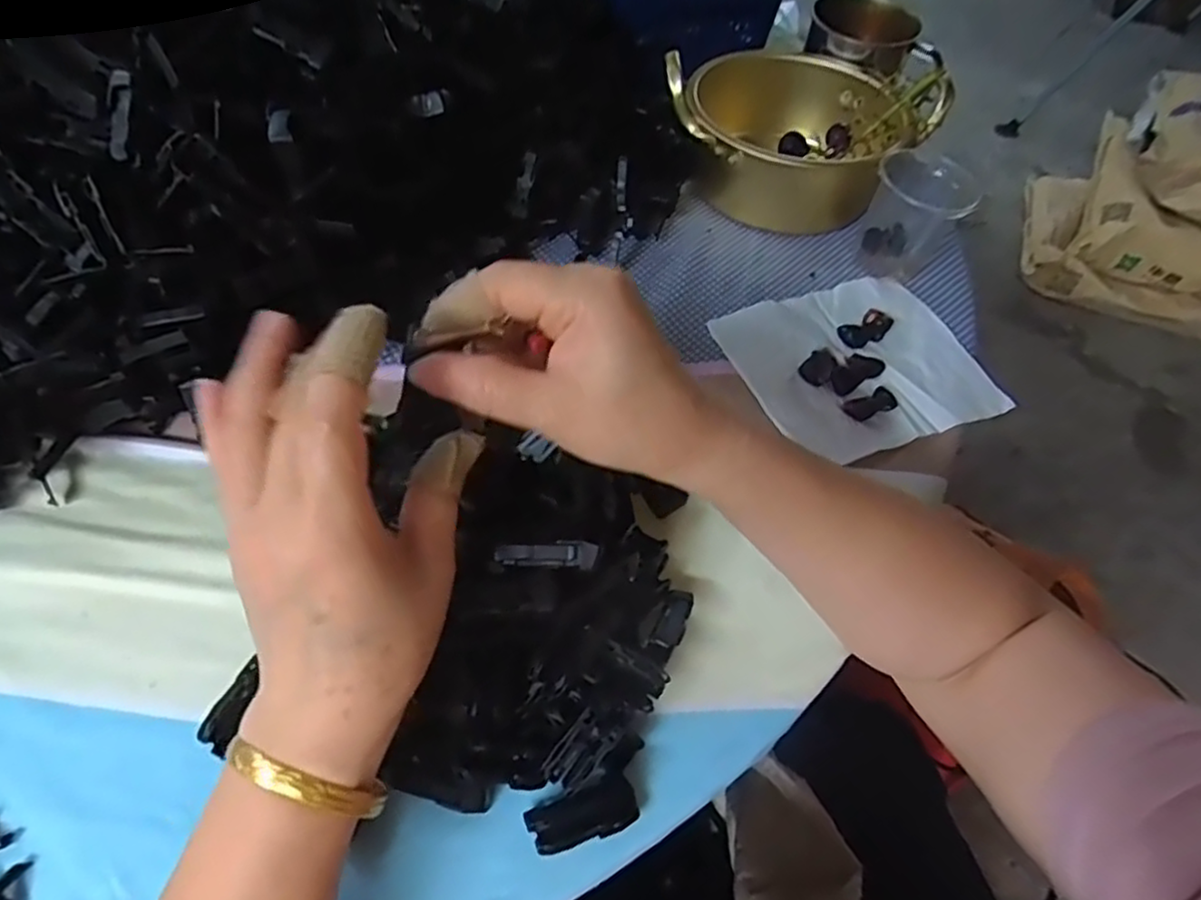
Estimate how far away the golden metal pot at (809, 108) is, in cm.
54.6
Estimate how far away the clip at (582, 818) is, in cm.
30.0
